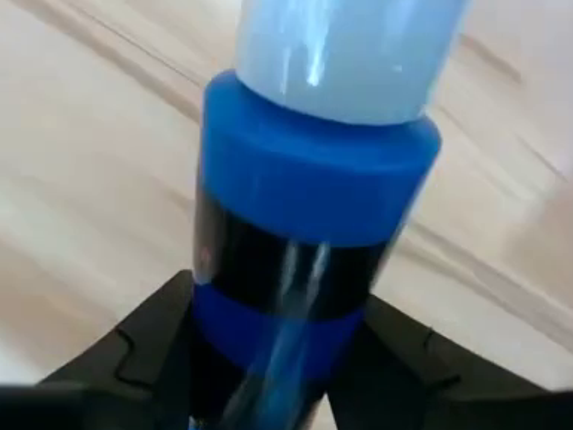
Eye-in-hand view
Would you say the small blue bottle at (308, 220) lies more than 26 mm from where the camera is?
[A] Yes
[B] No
[A]
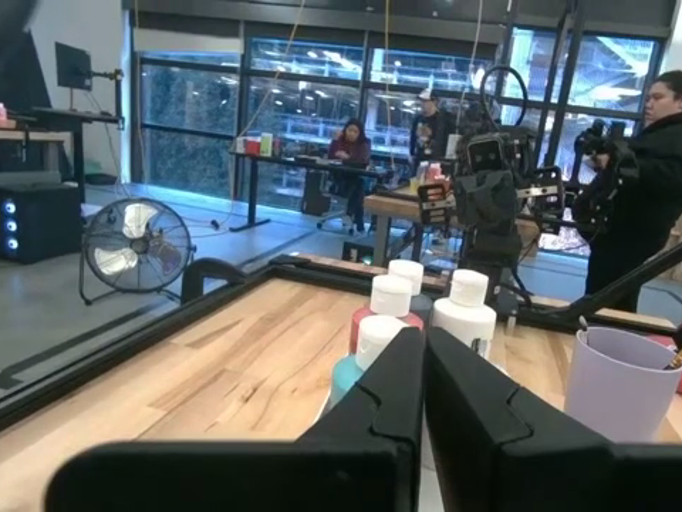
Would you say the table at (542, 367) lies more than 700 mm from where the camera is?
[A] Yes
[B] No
[B]
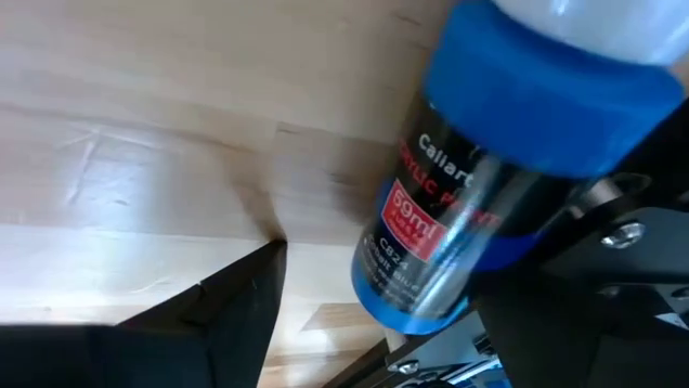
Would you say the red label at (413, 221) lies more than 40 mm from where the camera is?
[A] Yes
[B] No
[A]
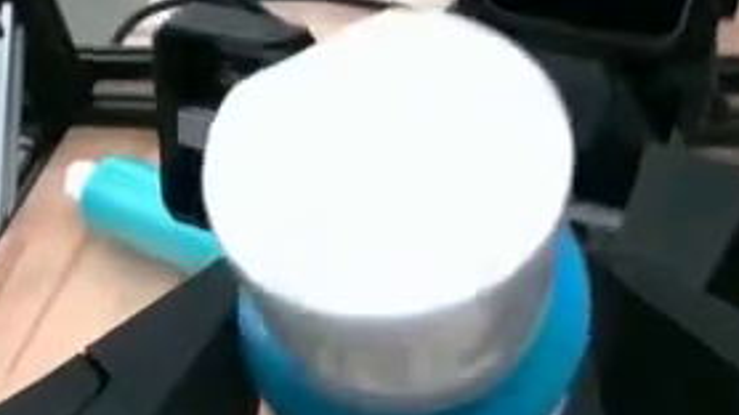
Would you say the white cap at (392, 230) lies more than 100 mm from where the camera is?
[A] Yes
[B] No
[B]
